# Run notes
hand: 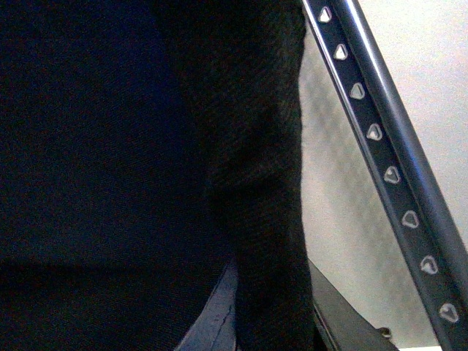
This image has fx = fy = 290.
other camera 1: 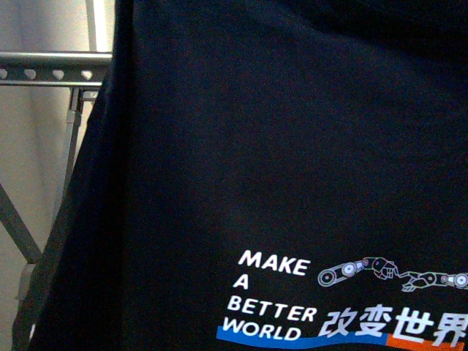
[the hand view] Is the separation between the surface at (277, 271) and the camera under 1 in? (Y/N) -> N.
